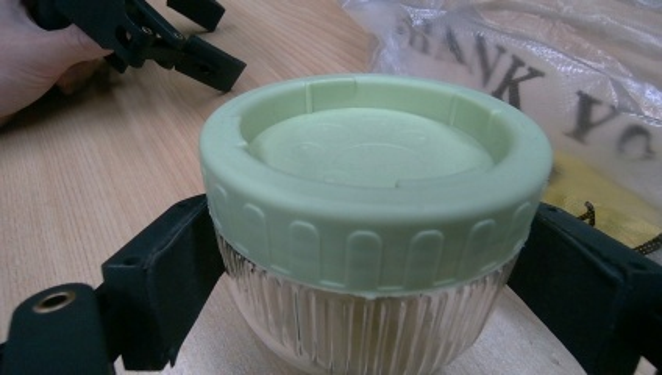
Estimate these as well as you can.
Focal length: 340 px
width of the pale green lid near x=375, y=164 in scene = 6 cm
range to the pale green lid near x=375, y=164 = 8 cm
